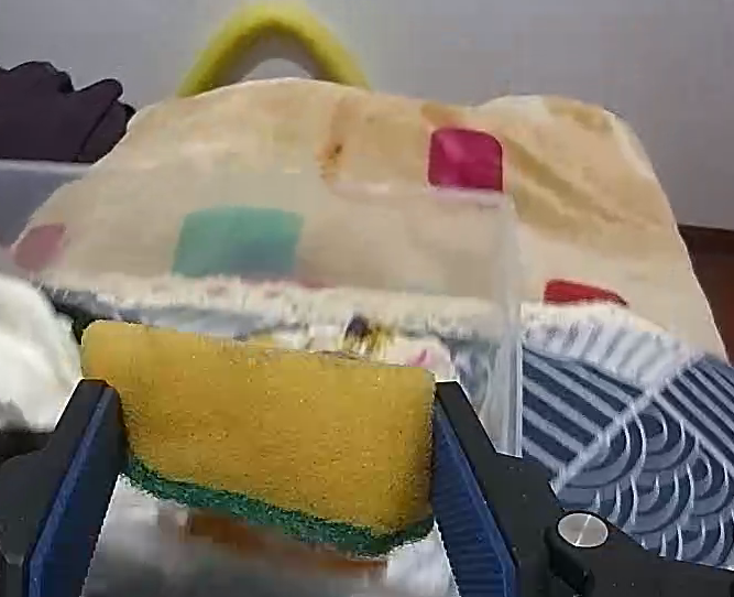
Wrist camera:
How far does the blue-and-white patterned cover seen at (646, 438) sit from pixel (155, 576)?
0.180 metres

Which is closest to the camera between pixel (131, 535) and the blue-and-white patterned cover seen at (646, 438)?
pixel (131, 535)

Of the two, the box seen at (503, 317) and pixel (155, 576), which one is farther back?
the box seen at (503, 317)

